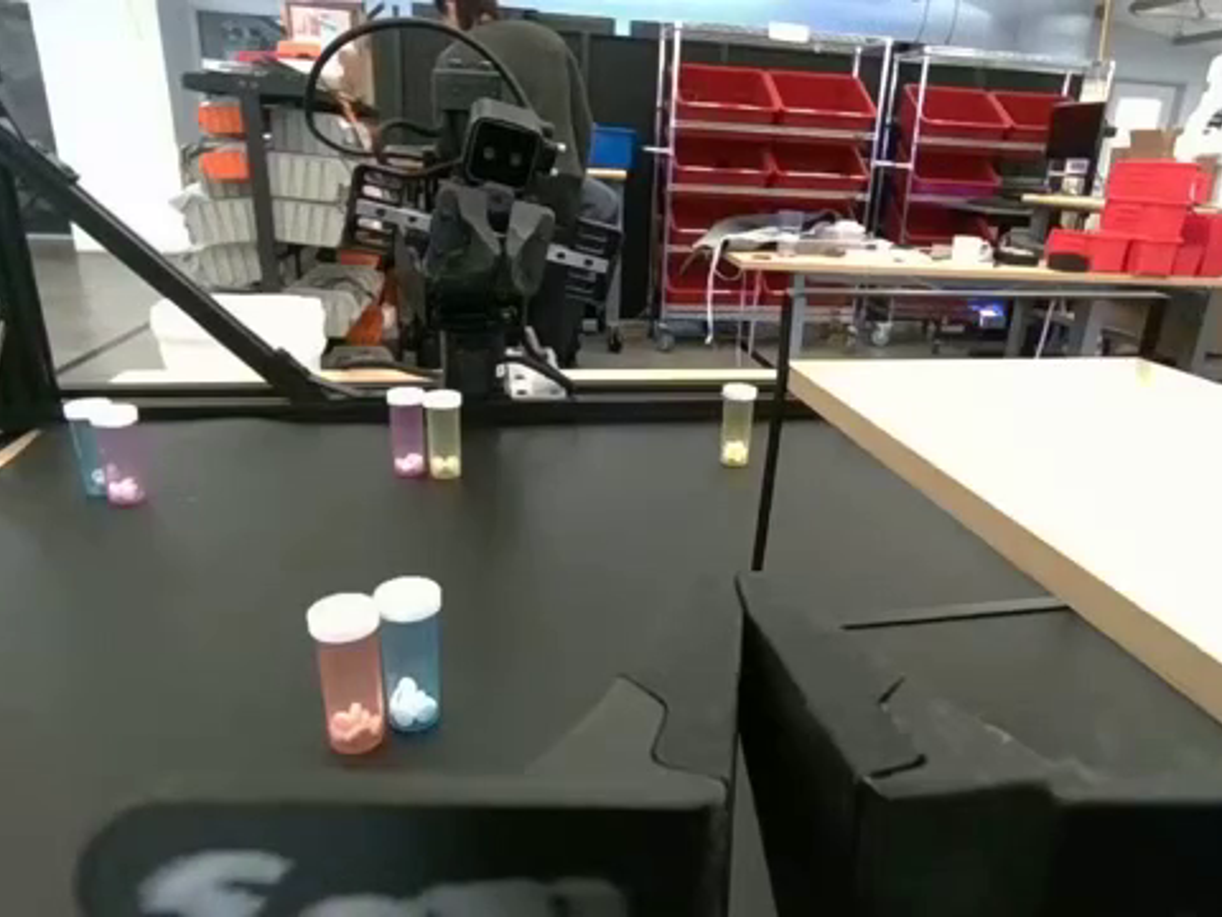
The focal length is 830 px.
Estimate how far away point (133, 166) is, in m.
4.410
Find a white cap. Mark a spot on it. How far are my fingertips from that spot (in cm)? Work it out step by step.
Where the fingertips would meet: pixel (730, 603), depth: about 10.9 cm
White cap: pixel (406, 597), depth: about 33.4 cm
Ahead = object depth - fingertip depth = 33.4 - 10.9 = 22.5 cm
Right of the fingertips: about -11.0 cm
Down from the fingertips: about 3.6 cm
Distance = sqrt(ahead^2 + right^2 + down^2) = sqrt(22.5^2 + (-11.0)^2 + 3.6^2) = 25.3 cm
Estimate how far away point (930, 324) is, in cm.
469.6
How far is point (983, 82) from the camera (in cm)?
454.0
